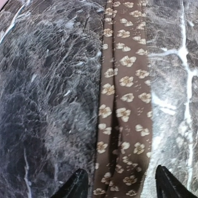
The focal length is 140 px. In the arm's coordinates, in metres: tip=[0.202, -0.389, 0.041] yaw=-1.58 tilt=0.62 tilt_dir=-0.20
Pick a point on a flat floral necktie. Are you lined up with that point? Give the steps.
Flat floral necktie: at (124, 111)
Going straight down, the gripper lands at: (118, 166)
Gap right in the image ≈ 0.007 m
Gap up in the image ≈ 0.049 m
Image right, in the arm's axes = (cos(yaw), sin(yaw)) = (cos(-1.58), sin(-1.58)) = (-0.009, -1.000)
Image up, in the arm's axes = (-sin(yaw), cos(yaw)) = (1.000, -0.009)
Move = gap right · image right + gap up · image up = 0.007 · (-0.009, -1.000) + 0.049 · (1.000, -0.009) = (0.049, -0.007) m
New position = tip + move = (0.202, -0.389) + (0.049, -0.007) = (0.251, -0.396) m
Length of the move = √(0.049² + (-0.007)²) = 0.049 m
Lined up (within 0.02 m)? 0.049 ≥ 0.02, so no
